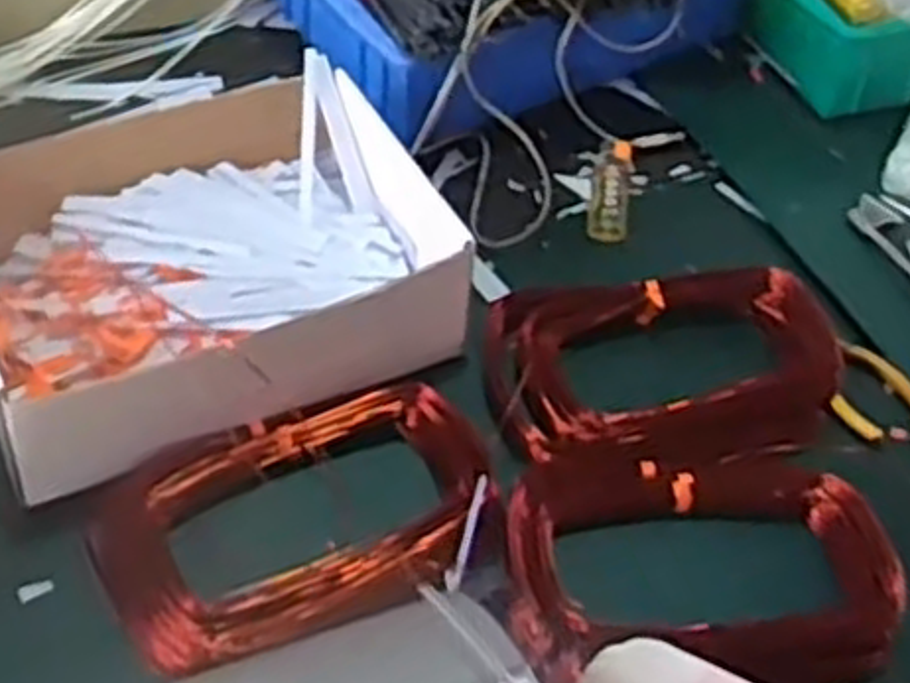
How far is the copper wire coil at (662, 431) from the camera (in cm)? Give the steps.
Opposite edges: (485, 395), (842, 356)
Actual size ≈ 18.9 cm
Size in pixels = √((842 − 485)² + (395 − 356)²) = 359 px
Focal length ≈ 1280 px
Depth = focal length × actual size / size in pixels = 1280 × 18.9 / 359 = 67.4 cm
